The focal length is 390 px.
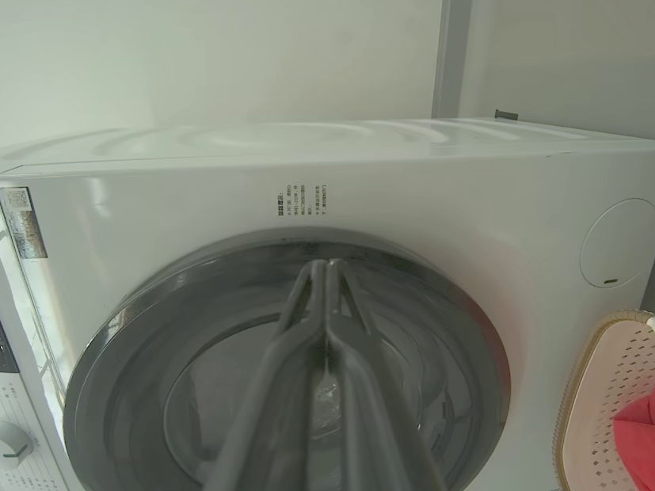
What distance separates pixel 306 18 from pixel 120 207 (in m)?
0.711

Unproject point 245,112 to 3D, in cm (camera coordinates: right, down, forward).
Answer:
(-19.4, -31.2, 94.5)

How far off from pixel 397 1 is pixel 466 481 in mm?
947

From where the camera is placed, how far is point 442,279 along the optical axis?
0.401 metres

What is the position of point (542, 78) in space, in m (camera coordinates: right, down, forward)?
(0.396, -0.309, 0.713)

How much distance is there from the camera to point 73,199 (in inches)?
14.25

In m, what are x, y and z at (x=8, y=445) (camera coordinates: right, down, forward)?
(-0.393, 0.246, 0.471)

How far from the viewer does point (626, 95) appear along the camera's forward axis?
0.533 m

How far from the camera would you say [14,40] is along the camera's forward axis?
84.0 cm

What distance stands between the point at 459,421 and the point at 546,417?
15.2 cm

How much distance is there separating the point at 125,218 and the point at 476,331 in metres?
0.374

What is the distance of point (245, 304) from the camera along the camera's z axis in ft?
1.292

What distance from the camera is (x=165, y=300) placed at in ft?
1.231

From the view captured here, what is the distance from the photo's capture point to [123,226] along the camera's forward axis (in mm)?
375

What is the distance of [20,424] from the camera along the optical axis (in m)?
0.480

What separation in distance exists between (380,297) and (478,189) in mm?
151

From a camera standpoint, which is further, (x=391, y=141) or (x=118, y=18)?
(x=118, y=18)

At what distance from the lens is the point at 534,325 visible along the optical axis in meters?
0.463

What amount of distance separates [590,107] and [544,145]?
0.243 m

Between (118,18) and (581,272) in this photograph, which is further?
(118,18)
